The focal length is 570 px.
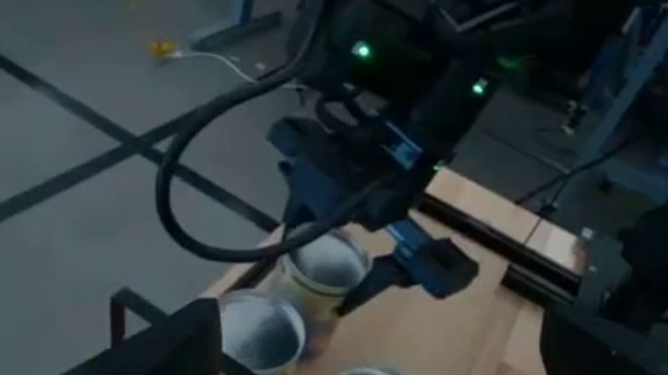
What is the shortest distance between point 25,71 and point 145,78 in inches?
17.87

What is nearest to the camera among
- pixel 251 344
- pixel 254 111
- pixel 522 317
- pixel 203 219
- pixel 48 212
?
pixel 251 344

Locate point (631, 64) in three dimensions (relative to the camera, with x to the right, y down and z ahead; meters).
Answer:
(1.021, -0.420, 1.970)

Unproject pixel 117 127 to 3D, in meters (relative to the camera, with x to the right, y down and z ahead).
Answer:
(-0.809, -0.220, 2.165)

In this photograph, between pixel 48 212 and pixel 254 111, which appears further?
pixel 254 111

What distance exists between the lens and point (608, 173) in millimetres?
2259

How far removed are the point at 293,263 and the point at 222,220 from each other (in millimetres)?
1534

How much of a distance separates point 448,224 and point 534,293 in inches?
5.63

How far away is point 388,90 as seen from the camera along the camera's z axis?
1.118 feet

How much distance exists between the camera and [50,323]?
143.6 cm

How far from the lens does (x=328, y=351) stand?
0.497 m

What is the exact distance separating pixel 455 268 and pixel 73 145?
1.944m

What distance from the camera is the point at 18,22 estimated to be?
2.573 m

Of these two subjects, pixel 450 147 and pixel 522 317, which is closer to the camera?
pixel 450 147

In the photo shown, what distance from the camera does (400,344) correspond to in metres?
0.522

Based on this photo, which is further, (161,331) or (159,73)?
(159,73)

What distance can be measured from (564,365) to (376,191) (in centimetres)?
25.4

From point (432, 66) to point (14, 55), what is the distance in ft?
8.142

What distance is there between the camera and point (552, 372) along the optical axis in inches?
3.95

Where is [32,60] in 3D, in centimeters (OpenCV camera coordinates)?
(-122.0, -51.0, 236.5)

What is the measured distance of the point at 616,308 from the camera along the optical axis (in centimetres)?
64.7

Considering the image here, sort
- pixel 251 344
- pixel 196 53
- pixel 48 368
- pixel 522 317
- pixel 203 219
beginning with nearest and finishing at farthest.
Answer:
pixel 251 344
pixel 522 317
pixel 48 368
pixel 203 219
pixel 196 53

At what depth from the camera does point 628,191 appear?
2833 mm
